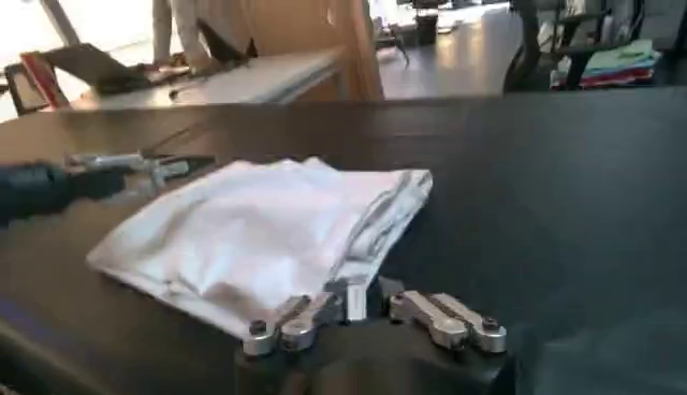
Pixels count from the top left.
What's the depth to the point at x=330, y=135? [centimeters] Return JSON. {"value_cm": 51.9}
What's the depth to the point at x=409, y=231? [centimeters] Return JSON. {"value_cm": 30.4}
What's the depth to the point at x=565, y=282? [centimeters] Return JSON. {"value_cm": 23.0}
